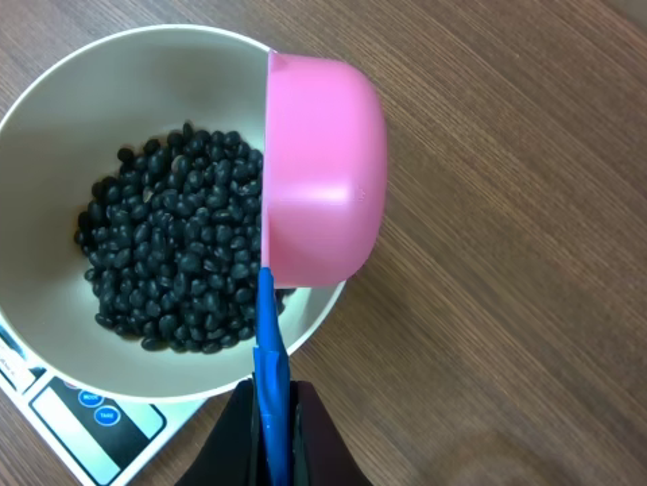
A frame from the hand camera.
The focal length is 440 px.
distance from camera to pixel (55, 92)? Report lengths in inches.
~7.5 inches.
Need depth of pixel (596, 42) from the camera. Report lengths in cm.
~32.9 centimetres.
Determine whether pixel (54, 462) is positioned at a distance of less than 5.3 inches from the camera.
No.
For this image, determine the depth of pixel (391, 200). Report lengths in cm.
~29.5 centimetres.
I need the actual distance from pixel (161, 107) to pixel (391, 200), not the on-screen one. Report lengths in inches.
~6.1 inches.
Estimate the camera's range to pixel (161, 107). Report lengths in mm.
~233 millimetres.
